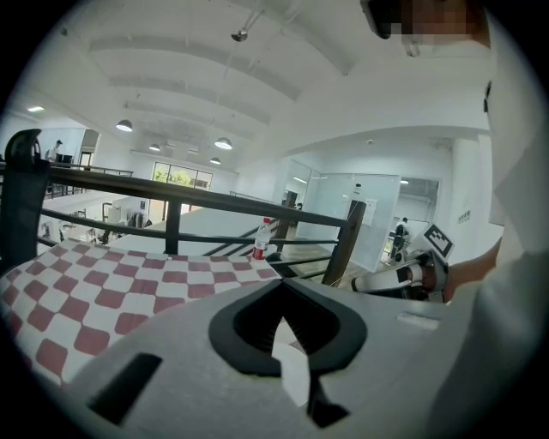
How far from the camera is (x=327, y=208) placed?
13.546 feet

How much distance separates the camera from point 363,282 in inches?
5.86

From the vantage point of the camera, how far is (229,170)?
227.04 inches

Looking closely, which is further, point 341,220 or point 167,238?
point 341,220

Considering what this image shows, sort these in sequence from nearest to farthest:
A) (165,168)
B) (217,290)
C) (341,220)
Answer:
(217,290), (341,220), (165,168)

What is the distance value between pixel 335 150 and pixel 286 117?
1967mm

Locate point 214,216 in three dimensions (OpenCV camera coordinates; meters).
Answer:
(-0.987, -0.037, 1.878)

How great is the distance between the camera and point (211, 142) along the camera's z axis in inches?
190.80

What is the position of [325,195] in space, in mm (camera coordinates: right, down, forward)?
(1581, -782, 4235)

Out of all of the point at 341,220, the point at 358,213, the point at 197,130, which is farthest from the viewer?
the point at 197,130

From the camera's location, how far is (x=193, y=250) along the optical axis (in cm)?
164.7

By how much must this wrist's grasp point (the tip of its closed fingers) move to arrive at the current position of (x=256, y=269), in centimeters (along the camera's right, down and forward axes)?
(-10.9, 17.9, 45.5)

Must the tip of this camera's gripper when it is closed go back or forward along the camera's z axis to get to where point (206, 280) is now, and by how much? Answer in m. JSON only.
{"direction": "forward", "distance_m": 0.286}

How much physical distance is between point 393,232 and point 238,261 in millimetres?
5143

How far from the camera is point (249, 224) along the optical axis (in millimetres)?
2273

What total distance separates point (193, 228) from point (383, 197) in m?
4.094

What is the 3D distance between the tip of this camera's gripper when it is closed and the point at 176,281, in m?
0.441

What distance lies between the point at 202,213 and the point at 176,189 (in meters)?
1.459

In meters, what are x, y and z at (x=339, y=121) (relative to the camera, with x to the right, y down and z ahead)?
(0.939, -1.526, 1.636)

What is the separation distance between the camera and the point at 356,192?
1.379 m

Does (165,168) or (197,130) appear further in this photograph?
(165,168)

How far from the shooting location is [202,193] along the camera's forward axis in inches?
21.39

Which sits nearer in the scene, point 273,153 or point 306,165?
point 273,153

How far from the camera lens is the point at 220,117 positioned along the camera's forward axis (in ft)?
11.583

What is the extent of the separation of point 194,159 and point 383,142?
702.7 centimetres

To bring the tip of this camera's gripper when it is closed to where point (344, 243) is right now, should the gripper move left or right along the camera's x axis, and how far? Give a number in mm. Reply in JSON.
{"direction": "right", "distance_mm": 767}

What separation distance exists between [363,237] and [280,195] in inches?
101.51
